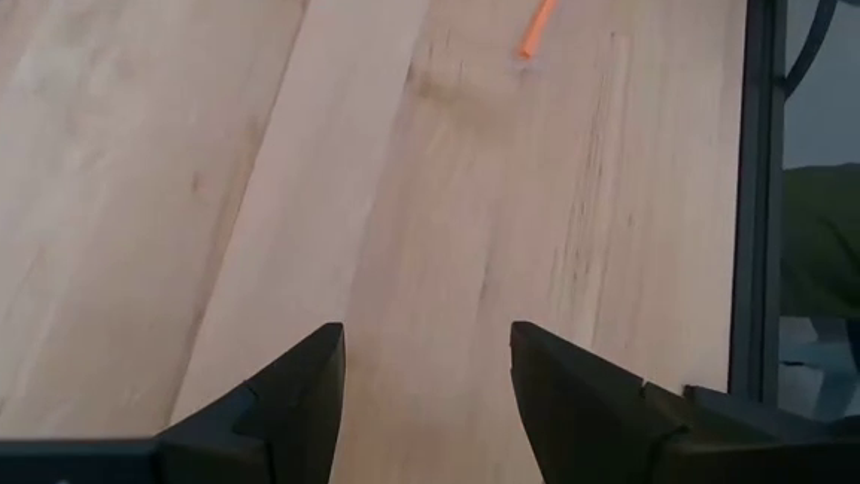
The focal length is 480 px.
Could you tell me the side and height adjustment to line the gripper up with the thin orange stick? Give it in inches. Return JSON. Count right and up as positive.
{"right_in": 2.1, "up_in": 3.1}
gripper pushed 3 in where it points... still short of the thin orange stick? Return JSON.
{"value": true}
